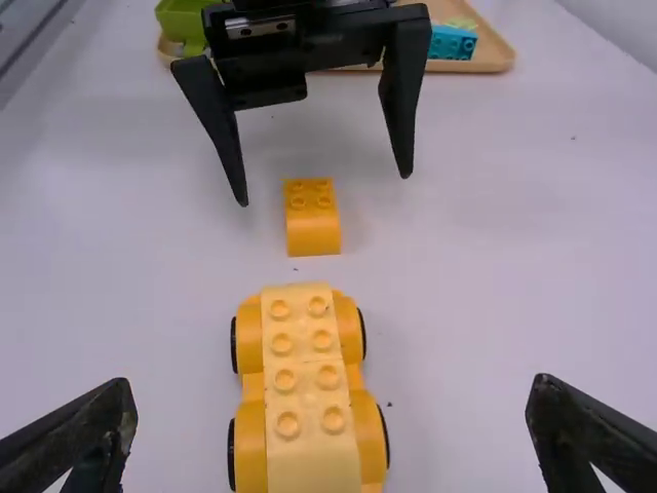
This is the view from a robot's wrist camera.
<question>After turning the printed photo 360 degrees, which side of the blue block at (453, 43) is the black wheel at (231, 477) on, left or right?</question>
<answer>Left</answer>
<question>In 'the blue block at (453, 43) is ___ the camera than the yellow block at (313, 456)', which phrase, farther from or closer to, would make the sentence wrong?</question>
<answer>Closer to</answer>
<question>After rotating this photo by 180 degrees, is the blue block at (453, 43) to the right or left of the black wheel?</question>
<answer>Left</answer>
<question>Under the convention that brightness falls off with distance from the lens in a depth image, which object shows up more brightly, the yellow block at (313, 456) or the blue block at (453, 43)?</question>
<answer>The yellow block</answer>
